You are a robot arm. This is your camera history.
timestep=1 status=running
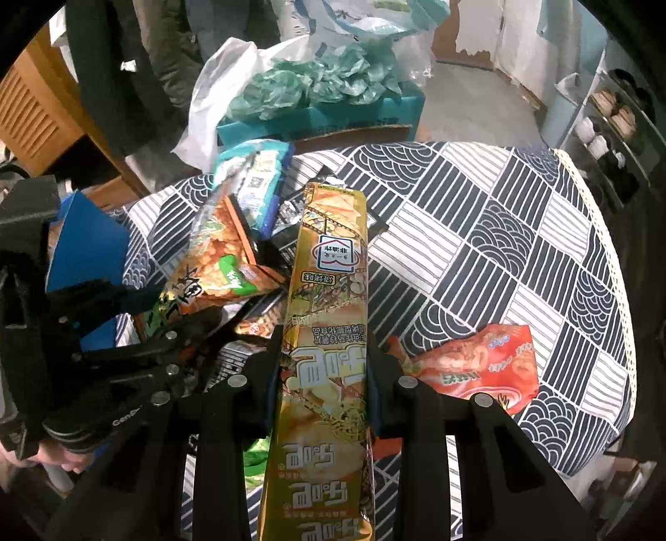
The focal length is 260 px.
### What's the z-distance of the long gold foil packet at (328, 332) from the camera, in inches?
3.8 in

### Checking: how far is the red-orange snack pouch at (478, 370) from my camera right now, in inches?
6.3 in

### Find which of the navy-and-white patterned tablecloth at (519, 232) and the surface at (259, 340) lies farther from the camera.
The navy-and-white patterned tablecloth at (519, 232)

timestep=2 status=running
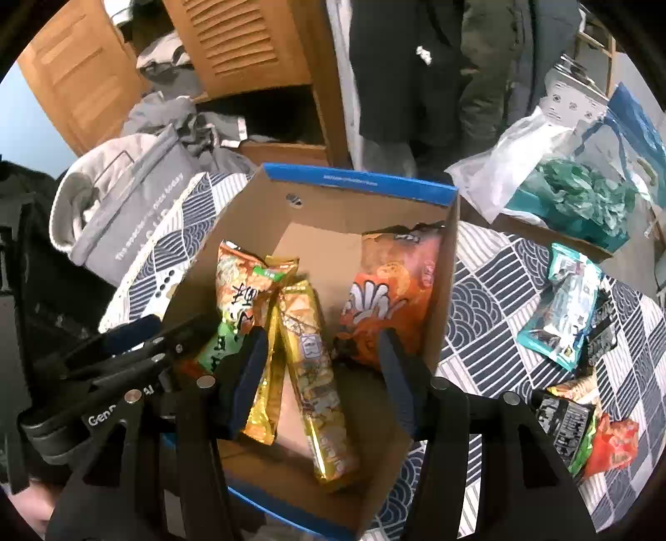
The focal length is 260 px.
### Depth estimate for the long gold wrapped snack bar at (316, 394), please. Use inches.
8.3 in

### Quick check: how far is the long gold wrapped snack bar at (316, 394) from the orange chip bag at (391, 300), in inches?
4.3 in

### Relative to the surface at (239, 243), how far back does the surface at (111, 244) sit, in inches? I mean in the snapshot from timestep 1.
3.3 in

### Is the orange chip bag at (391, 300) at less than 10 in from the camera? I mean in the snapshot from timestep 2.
Yes

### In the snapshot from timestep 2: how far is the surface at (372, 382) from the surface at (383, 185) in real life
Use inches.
7.9 in

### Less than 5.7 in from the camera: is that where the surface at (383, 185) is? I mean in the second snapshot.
No

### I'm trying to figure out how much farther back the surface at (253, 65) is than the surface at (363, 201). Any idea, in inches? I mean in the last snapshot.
8.7 in

